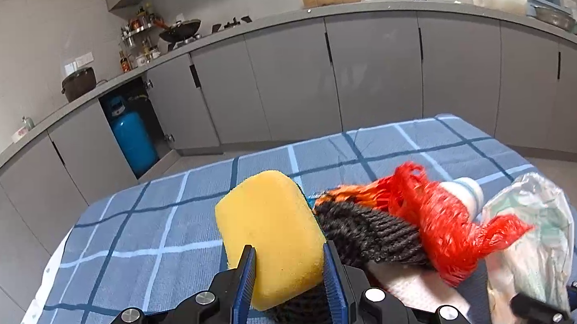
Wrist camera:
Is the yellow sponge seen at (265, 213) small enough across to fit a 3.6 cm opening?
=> No
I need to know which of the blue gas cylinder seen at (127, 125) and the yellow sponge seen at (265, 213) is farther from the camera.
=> blue gas cylinder
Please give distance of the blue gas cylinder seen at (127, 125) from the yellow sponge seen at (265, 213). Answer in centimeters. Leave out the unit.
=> 177.7
